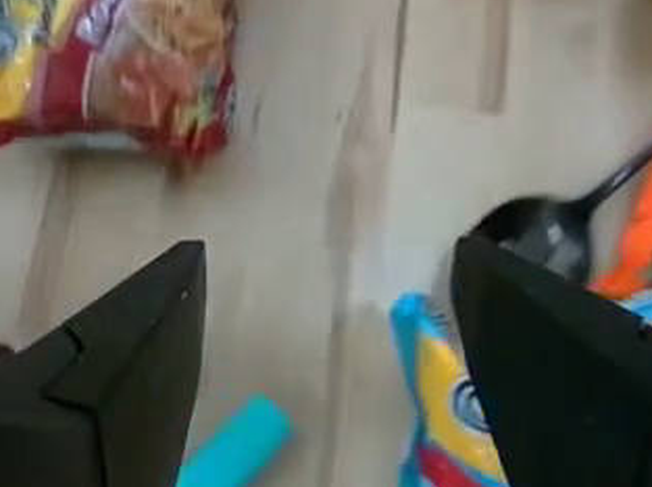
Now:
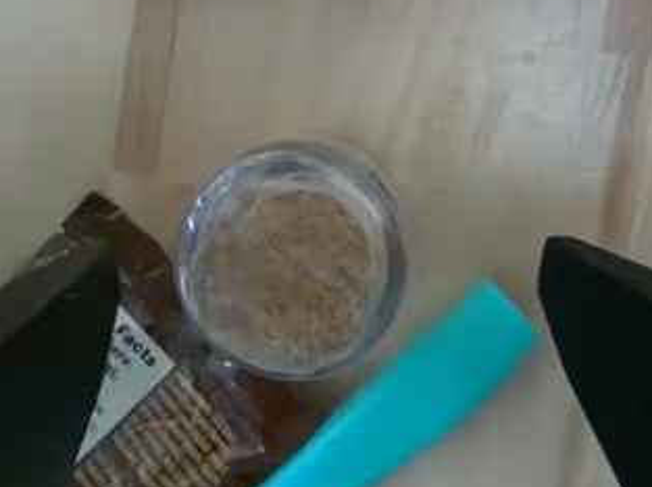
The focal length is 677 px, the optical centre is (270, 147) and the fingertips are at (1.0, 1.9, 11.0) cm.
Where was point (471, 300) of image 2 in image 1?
[252, 403]
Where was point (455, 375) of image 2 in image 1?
[243, 455]
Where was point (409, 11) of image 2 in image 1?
[212, 227]
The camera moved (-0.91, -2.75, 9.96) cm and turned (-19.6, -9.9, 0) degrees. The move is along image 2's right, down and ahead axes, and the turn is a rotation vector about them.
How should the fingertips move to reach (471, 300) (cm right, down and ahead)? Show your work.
Same point in image 1: (252, 403)
Lens distortion: small
Without the rotation = (252, 403) rotated by (19.6, 9.9, 0) degrees = (368, 161)
Parallax in y = 161 - 300 = -139 px
Pixels from centre = 161 - 147 = 14 px
Depth = (focal length * move down - pixels from centre * move ahead) / parallax = (677 * (-2.75) - 14 * 9.96) / (-139) = (-1861.75 - 139.44) / (-139) = -2001.19 / (-139) = 14.4 cm
Right of the camera = (x - centre x) * depth / focal length = (471 - 270) * 14.4 / 677 = 4.3 cm
Down from the camera = (y - centre y) * depth / focal length = (300 - 147) * 14.4 / 677 = 3.3 cm
From the fingertips = (right, down, depth) - fingertips = (4.3, 3.3, 14.4) - (1.0, 1.9, 11.0) = (3.3, 1.4, 3.4) cm
Would closing now pinch that exact spot? no
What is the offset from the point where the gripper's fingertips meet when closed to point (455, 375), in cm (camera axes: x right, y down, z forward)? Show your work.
Same point in image 1: (243, 455)
Lens distortion: small
Without the rotation = (243, 455) rotated by (19.6, 9.9, 0) degrees = (359, 205)
Parallax in y = 205 - 375 = -170 px
Pixels from centre = 205 - 147 = 58 px
Depth = (focal length * move down - pixels from centre * move ahead) / parallax = (677 * (-2.75) - 58 * 9.96) / (-170) = (-1861.75 - 577.68) / (-170) = -2439.43 / (-170) = 14.3 cm
Right of the camera = (x - centre x) * depth / focal length = (455 - 270) * 14.3 / 677 = 3.9 cm
Down from the camera = (y - centre y) * depth / focal length = (375 - 147) * 14.3 / 677 = 4.8 cm
From the fingertips = (right, down, depth) - fingertips = (3.9, 4.8, 14.3) - (1.0, 1.9, 11.0) = (2.9, 2.9, 3.3) cm
Would closing now pinch that exact spot? no
